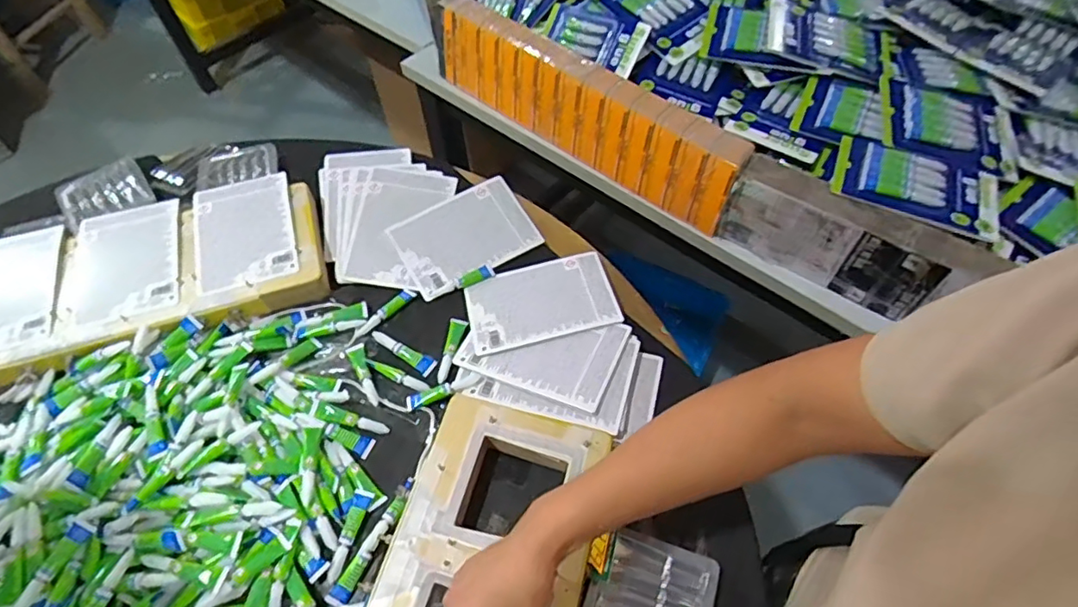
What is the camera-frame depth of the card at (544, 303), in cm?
67.9
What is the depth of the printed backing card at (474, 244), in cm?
73.7
